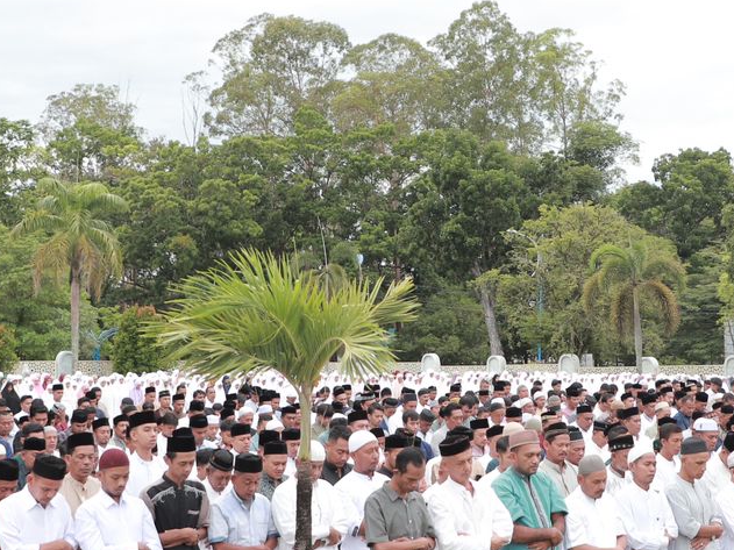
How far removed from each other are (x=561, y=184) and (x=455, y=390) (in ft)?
96.7

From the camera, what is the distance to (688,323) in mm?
42986

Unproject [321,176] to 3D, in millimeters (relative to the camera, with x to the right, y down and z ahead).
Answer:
(-1645, -3705, 49133)

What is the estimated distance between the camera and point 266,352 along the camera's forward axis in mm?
8593

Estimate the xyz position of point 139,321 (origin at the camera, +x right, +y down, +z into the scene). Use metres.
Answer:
(-6.01, 1.21, 36.05)

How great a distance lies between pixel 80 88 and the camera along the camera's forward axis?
208 feet

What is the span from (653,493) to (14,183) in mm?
49758

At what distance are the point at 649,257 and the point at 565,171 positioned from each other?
1481cm

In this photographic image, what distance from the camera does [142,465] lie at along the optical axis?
10.2 m

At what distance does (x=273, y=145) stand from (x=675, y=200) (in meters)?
15.1

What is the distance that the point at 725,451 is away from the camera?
9388 mm

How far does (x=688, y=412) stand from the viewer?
50.2 ft

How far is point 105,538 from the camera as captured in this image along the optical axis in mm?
7843

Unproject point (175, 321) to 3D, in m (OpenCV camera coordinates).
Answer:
(-1.24, 0.30, 8.84)

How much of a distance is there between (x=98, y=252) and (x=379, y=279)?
2867cm

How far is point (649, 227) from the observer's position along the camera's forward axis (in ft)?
159

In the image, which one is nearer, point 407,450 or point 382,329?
point 407,450

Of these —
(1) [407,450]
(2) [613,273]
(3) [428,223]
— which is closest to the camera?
(1) [407,450]

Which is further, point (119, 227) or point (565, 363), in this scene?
point (119, 227)

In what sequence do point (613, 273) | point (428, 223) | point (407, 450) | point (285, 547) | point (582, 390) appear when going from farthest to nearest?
point (428, 223) → point (613, 273) → point (582, 390) → point (285, 547) → point (407, 450)

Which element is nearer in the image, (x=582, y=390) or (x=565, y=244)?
(x=582, y=390)

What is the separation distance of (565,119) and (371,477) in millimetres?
50858

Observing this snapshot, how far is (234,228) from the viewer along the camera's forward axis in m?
46.5
